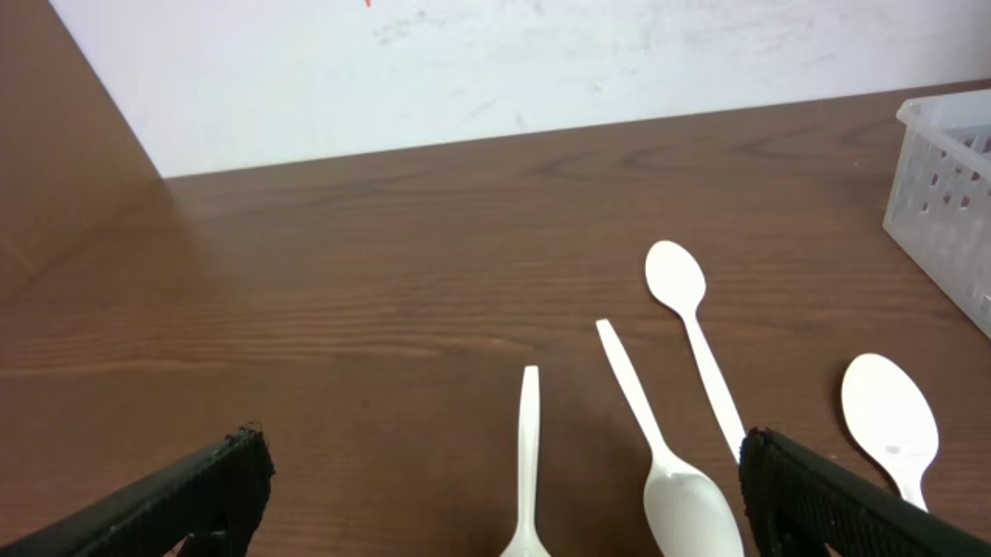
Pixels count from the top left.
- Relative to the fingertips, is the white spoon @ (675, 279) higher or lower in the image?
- Higher.
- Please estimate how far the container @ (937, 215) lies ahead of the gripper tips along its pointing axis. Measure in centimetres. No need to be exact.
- 22cm.
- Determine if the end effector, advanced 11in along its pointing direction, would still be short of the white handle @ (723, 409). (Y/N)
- N.
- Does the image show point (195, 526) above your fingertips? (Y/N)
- N.
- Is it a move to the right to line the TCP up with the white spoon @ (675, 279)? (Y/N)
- Y.
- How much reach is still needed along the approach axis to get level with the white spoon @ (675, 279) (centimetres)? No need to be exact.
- 24cm.
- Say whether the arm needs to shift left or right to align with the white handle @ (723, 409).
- Right.
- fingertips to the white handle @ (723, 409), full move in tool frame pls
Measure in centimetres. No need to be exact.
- Right 12cm; down 11cm; forward 14cm.
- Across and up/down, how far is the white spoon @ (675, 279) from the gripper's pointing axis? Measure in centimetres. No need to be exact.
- Right 12cm; down 8cm.
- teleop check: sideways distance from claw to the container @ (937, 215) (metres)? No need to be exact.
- Right 0.27m.
